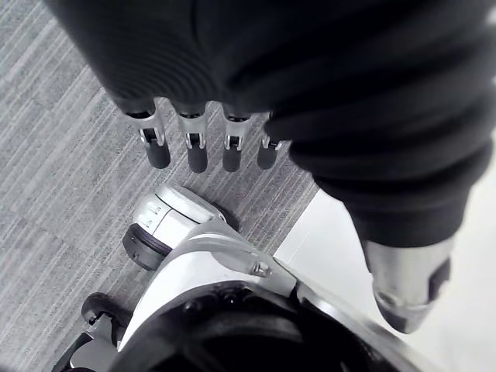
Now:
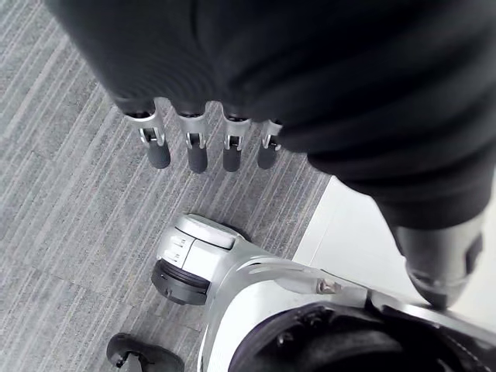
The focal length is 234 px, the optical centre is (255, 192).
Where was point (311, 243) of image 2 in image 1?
[299, 235]
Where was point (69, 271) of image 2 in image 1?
[54, 225]
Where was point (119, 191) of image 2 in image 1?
[114, 152]
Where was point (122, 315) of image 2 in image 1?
[102, 276]
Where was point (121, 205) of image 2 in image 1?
[114, 168]
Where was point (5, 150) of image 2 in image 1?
[5, 94]
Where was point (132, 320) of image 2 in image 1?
[112, 282]
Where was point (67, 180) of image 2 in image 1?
[64, 133]
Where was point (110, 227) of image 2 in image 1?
[100, 188]
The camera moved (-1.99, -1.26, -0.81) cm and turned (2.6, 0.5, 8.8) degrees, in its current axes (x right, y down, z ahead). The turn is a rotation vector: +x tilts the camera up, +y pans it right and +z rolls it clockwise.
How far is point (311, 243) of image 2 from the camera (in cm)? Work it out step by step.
Same point in image 1: (299, 235)
Lens distortion: small
Corrected for the turn = (299, 235) rotated by (-2.6, -0.5, -8.8) degrees = (304, 239)
Disparity in x = 304 - 311 = -7 px, too small to triangulate
Depth ≈ 63.2 cm
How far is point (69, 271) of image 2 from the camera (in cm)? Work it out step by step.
Same point in image 1: (54, 225)
Lens distortion: small
Corrected for the turn = (54, 225) rotated by (-2.6, -0.5, -8.8) degrees = (57, 267)
Disparity in x = 57 - 69 = -12 px
Pixels from centre = 57 - 255 = -198 px
Depth = (focal length × move right - pixels from centre × move ahead) / disparity = (234 × (-1.99) - (-198) × (-0.81)) / (-12) = (-465.66 - 160.38) / (-12) = -626.04 / (-12) = 52.2 cm
